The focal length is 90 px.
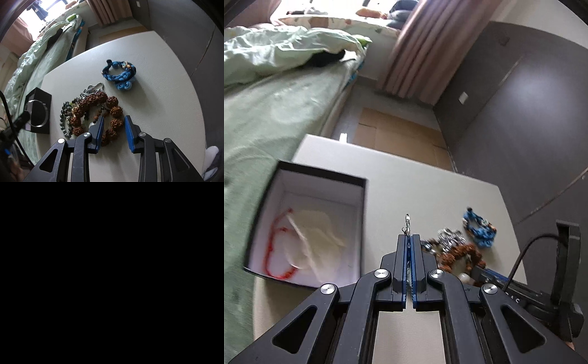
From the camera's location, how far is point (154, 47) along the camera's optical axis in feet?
0.478

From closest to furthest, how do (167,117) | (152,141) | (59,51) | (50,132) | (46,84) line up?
(152,141) < (167,117) < (50,132) < (46,84) < (59,51)

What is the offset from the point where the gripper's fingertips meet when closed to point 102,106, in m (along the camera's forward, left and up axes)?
(0.007, 0.019, 0.021)

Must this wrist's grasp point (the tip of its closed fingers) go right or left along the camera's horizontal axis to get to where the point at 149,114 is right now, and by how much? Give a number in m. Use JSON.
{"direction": "right", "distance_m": 0.050}

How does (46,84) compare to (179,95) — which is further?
(46,84)

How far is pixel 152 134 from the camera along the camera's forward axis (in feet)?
0.331

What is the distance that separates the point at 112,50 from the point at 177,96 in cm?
16.2

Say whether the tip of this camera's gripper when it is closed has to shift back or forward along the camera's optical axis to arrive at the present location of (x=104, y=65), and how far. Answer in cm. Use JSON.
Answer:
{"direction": "forward", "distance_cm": 4.1}

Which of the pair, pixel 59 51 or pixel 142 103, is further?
pixel 59 51

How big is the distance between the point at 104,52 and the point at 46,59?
419 mm

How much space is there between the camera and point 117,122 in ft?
0.359

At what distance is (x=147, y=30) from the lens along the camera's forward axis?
782 millimetres

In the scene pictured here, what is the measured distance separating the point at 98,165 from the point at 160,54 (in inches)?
8.97

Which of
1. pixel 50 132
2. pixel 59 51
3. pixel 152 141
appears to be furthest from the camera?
pixel 59 51

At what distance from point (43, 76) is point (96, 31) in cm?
127.3

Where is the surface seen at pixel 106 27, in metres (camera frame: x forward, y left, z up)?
(1.067, 0.111, 1.113)

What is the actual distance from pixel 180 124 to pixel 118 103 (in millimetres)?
102

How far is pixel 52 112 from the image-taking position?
0.586ft

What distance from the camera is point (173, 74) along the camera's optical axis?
116 millimetres

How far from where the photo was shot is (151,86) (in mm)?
124

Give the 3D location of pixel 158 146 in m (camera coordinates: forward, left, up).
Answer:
(0.061, -0.042, -0.046)

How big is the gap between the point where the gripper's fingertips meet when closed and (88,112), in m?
0.047

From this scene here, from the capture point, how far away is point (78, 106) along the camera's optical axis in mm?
155

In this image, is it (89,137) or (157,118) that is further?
(157,118)

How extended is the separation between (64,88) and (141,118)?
0.182m

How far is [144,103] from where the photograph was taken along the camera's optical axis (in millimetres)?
120

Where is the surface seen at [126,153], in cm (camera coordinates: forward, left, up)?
(10.3, -1.9, -8.2)
